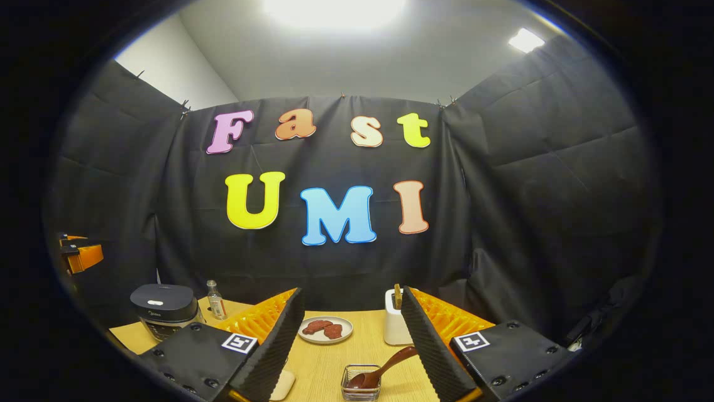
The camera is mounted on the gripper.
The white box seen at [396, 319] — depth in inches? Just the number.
19.2

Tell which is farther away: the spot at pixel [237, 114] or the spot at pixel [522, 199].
spot at pixel [237, 114]

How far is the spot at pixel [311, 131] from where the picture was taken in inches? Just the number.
44.5

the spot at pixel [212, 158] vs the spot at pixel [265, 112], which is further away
spot at pixel [265, 112]

